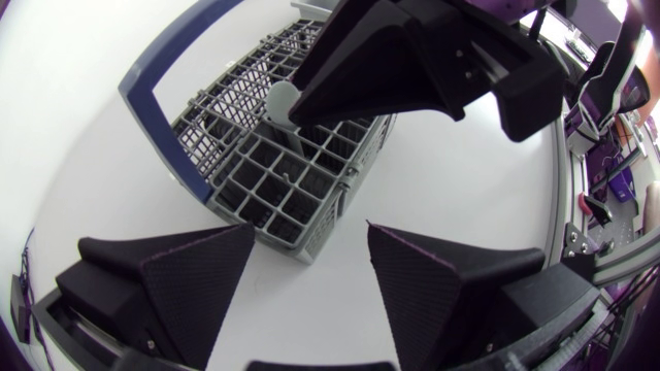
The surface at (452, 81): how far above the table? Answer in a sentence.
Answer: It's 192 mm up.
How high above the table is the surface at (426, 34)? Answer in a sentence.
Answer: It's 209 mm up.
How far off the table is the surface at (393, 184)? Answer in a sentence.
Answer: Its height is 0 mm.
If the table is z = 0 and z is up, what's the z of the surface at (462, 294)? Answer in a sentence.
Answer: Its height is 195 mm.
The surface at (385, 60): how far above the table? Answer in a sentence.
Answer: Its height is 188 mm.
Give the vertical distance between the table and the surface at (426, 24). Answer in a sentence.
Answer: Its height is 212 mm.
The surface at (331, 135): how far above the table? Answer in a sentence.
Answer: Its height is 122 mm.
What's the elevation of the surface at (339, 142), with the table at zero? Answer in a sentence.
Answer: It's 119 mm up.
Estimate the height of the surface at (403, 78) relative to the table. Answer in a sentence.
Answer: It's 180 mm up.
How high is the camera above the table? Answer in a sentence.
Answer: It's 244 mm up.
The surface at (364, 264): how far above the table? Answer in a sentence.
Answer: It's 0 mm up.
